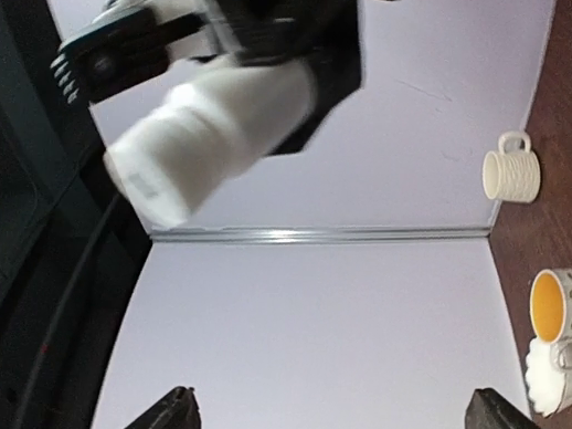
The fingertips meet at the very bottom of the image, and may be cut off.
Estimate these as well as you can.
How far forward is the white bottle near column 221, row 121, measured from the fingertips along where the gripper points?
Answer:
2.0 centimetres
Need to align with the white bottle near column 221, row 121: what's my horizontal and vertical correction?
[A] left by 2.6 centimetres and up by 7.4 centimetres [B] right by 2.6 centimetres and up by 7.4 centimetres [C] right by 2.6 centimetres and down by 7.4 centimetres [D] left by 2.6 centimetres and down by 7.4 centimetres
Answer:
A
